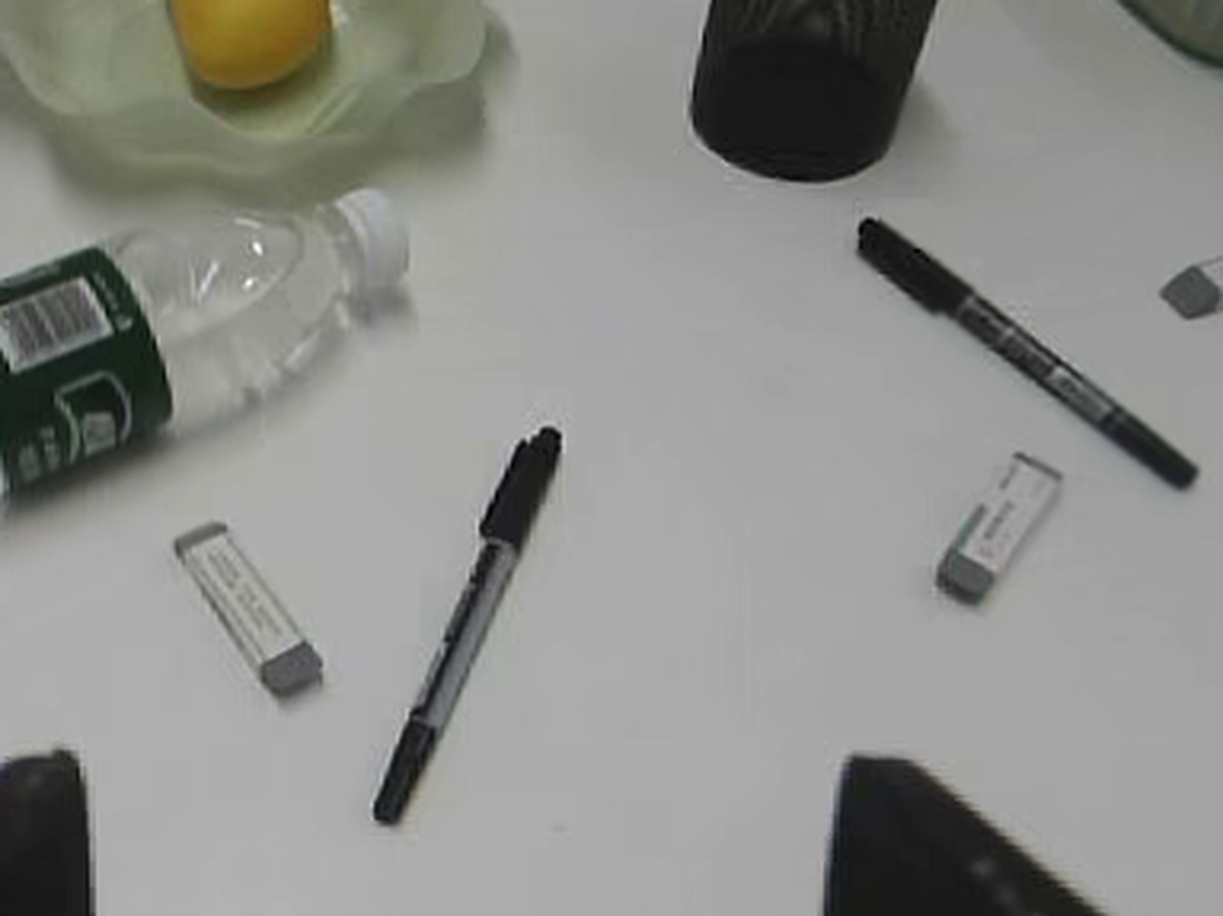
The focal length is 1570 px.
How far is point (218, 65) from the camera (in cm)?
57.2
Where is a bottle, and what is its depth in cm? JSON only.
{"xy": [23, 378], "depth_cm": 43.8}
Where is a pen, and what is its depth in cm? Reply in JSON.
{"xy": [506, 521], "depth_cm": 46.2}
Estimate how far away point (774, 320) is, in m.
0.531
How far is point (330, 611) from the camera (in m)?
0.450
